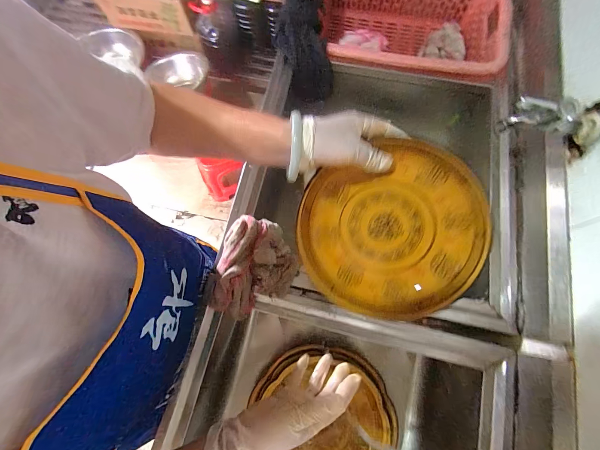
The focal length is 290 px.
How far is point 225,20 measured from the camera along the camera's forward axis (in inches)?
49.89

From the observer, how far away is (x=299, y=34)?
2.033ft

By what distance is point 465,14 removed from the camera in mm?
769

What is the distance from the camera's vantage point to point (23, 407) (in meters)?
0.178

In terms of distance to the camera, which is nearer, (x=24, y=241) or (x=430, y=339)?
(x=24, y=241)

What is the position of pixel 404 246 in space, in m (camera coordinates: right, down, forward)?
(0.137, 0.028, 0.376)

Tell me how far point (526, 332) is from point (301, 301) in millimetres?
351

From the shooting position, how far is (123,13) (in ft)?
3.946

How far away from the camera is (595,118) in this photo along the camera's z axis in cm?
40.0

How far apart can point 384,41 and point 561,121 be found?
1.832 feet

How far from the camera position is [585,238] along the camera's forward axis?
381 millimetres

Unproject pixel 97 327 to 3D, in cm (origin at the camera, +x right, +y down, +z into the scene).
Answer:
(-15.3, 7.8, 21.7)

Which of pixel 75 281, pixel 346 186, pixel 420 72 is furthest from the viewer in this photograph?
pixel 420 72

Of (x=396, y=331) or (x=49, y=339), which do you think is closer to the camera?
(x=49, y=339)

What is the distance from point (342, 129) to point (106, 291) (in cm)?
27.0

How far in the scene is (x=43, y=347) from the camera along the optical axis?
0.614ft

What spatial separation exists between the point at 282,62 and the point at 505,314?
66.2cm

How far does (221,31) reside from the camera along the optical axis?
51.92 inches

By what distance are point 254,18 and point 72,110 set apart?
126.4 cm

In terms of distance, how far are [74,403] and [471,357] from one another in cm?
49.7

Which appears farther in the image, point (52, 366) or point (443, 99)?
point (443, 99)

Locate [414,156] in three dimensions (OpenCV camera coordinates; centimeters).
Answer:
(13.3, -8.0, 33.6)

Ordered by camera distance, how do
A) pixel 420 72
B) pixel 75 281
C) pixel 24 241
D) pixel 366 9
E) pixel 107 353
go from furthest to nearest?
pixel 366 9, pixel 420 72, pixel 107 353, pixel 75 281, pixel 24 241
